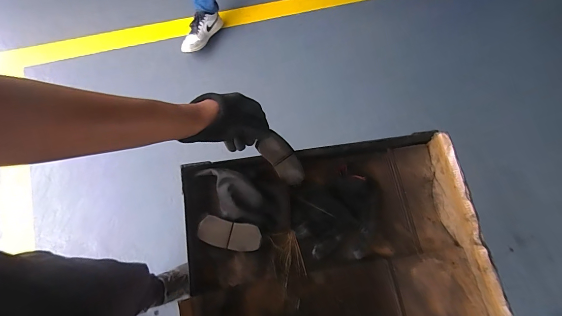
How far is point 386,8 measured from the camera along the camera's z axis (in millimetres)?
1664

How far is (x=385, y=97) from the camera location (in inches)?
63.97

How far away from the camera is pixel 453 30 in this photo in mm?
1666

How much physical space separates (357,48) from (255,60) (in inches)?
20.49

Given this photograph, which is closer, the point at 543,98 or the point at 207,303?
the point at 207,303

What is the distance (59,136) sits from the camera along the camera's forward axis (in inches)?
13.86

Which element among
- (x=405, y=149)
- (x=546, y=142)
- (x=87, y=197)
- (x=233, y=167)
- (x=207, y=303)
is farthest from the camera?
(x=546, y=142)

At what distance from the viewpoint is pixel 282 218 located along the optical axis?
1.772ft

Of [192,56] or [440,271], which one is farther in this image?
[192,56]

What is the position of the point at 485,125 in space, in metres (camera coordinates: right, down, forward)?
(1.000, -0.157, 1.567)

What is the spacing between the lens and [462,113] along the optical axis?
157.3cm

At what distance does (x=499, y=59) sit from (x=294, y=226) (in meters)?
1.683

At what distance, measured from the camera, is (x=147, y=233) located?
126.0 cm

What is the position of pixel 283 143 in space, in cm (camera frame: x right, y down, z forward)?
(0.4, -2.4, 53.3)

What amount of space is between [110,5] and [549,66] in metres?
2.403

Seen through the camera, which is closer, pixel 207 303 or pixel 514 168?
pixel 207 303

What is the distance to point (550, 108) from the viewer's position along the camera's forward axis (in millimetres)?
1576

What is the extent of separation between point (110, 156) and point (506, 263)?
1659 millimetres

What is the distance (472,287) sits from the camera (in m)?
0.520

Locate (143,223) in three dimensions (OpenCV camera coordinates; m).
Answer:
(-0.543, 0.260, 1.272)

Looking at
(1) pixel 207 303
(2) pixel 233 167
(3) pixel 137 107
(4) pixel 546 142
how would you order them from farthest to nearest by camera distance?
(4) pixel 546 142
(2) pixel 233 167
(1) pixel 207 303
(3) pixel 137 107

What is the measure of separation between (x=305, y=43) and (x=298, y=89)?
23.5 cm

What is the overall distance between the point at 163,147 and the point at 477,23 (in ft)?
5.513
